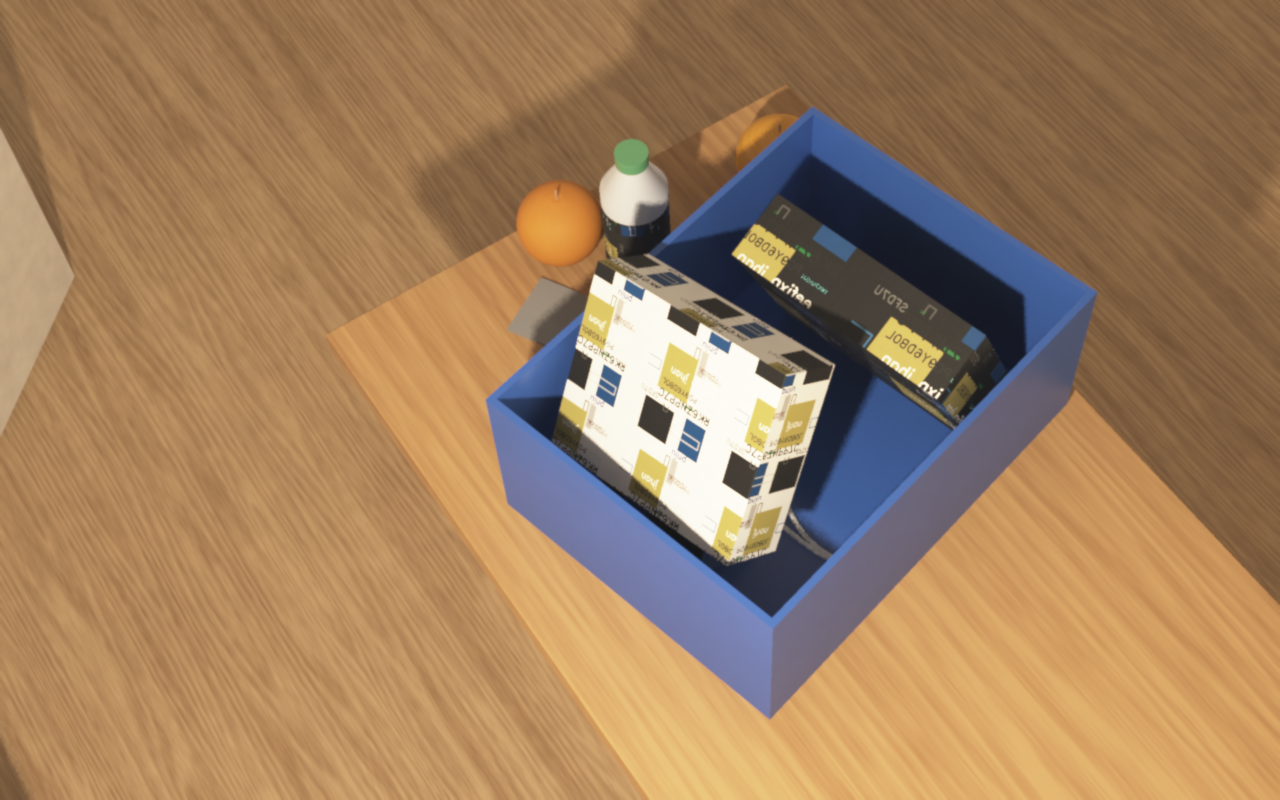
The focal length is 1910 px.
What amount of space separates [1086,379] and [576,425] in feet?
3.74

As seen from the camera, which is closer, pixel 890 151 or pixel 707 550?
pixel 707 550

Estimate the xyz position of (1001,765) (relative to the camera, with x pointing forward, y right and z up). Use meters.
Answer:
(1.512, 0.286, -0.289)

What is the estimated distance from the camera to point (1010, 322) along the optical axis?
1.65m

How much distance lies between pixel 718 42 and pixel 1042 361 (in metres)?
1.41

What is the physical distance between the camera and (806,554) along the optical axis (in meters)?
1.62

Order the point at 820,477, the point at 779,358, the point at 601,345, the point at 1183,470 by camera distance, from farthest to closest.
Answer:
the point at 1183,470, the point at 820,477, the point at 601,345, the point at 779,358

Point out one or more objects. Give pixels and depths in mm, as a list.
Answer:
- box [690, 406]: 1464 mm
- tile [547, 312]: 1760 mm

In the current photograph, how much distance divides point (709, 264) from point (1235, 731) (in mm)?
582

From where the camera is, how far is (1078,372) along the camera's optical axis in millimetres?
2505

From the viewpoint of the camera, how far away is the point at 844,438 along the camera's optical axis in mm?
1674

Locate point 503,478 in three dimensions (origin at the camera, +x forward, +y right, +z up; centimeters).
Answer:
(161.8, -11.5, -6.6)

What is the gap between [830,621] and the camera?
1507 millimetres

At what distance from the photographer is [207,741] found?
2.28 meters

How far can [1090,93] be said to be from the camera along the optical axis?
2756 millimetres

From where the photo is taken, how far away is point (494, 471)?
167.6 centimetres

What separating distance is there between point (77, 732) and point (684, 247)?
1120 mm

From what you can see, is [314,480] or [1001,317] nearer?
[1001,317]
